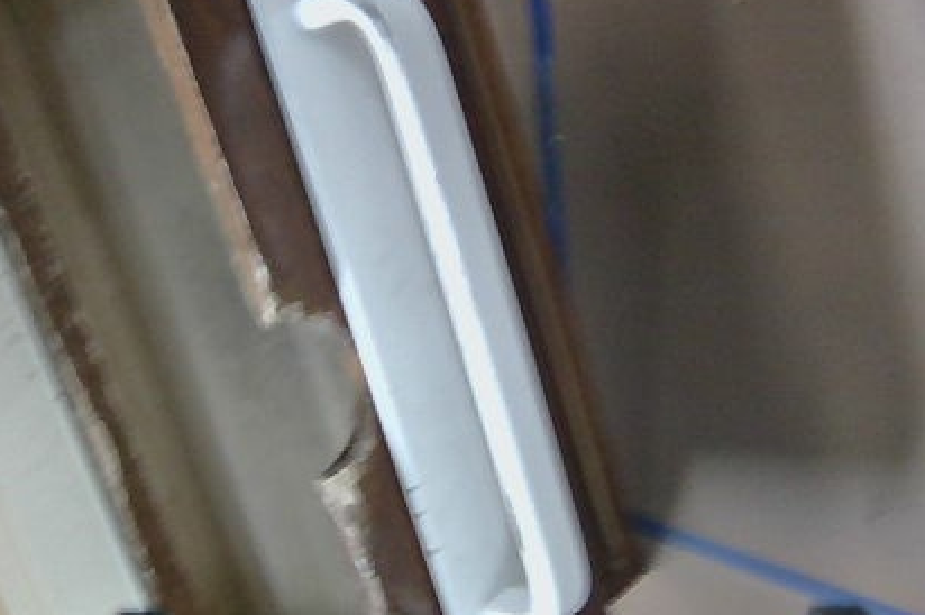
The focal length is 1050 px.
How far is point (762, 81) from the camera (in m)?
0.337
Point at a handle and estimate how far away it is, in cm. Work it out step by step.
Pixel: (378, 133)
Edge pixels: (346, 314), (506, 264)
Apparent size = sqrt((506 - 346)^2 + (314 - 264)^2) = 168 px
Actual size: about 4.1 cm
Depth = focal length * actual size / apparent size = 1050 * 4.1 / 168 = 25.6 cm
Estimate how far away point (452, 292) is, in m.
0.239
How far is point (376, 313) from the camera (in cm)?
25.3
